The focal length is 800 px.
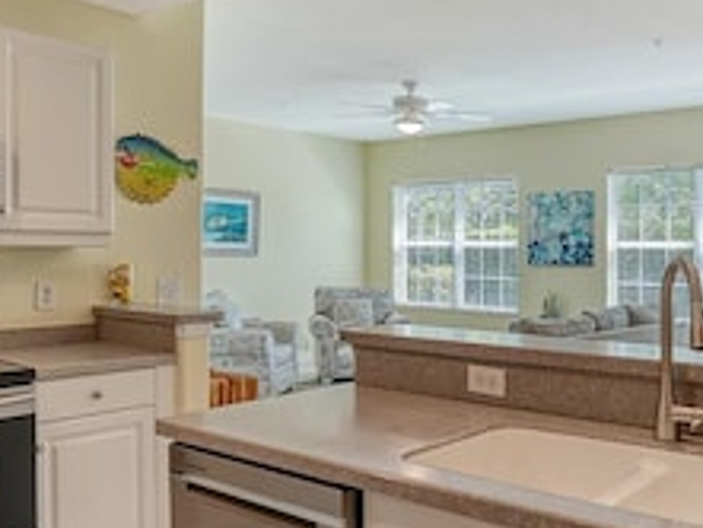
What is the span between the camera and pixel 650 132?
7.08 m

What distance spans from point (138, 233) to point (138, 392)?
36.3 inches

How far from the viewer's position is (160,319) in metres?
3.26

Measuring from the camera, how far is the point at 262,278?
8.47 metres

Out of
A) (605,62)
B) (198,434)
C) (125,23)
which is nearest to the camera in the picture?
(198,434)

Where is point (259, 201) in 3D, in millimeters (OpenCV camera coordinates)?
(-872, -653, 8408)

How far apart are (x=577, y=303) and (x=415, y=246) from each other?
221 centimetres

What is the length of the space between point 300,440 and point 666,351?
2.64 feet

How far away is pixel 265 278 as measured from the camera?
8498 millimetres

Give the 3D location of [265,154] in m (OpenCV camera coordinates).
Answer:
(-0.82, -1.16, 8.49)

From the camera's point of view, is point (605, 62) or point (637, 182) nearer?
point (605, 62)

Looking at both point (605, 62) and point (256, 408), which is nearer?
point (256, 408)

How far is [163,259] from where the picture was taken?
3.90m

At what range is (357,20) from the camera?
4.34 meters

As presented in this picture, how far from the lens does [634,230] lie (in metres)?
7.26

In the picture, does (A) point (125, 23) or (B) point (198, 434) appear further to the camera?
(A) point (125, 23)

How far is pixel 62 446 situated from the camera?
2.93 metres

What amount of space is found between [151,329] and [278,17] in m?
1.93

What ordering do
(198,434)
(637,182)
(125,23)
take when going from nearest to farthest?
(198,434)
(125,23)
(637,182)

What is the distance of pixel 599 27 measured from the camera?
167 inches

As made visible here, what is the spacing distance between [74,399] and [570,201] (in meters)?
5.77

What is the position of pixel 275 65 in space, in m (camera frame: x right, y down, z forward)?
(-0.47, -1.36, 5.50)

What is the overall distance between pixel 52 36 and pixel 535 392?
2555 mm
